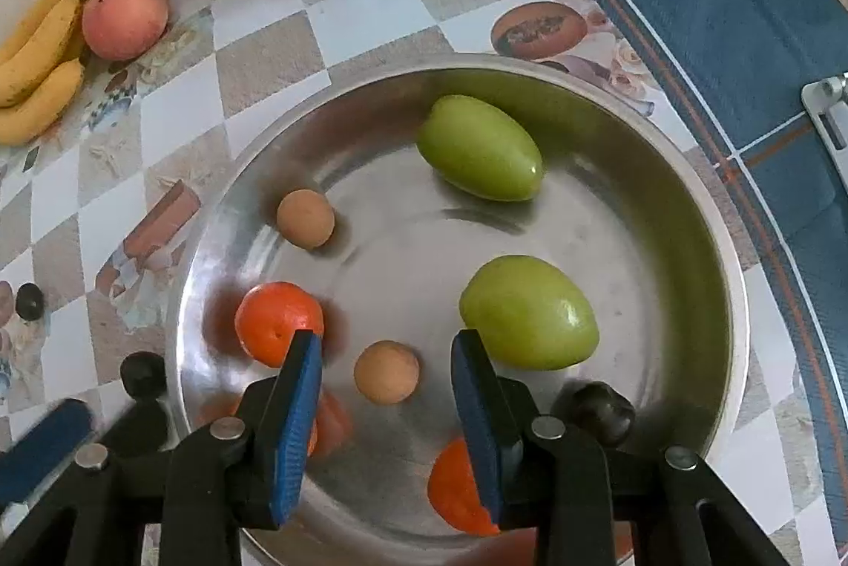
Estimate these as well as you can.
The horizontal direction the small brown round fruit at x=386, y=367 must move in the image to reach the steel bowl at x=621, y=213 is right.
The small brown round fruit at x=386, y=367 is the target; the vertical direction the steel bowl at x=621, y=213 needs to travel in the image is down.
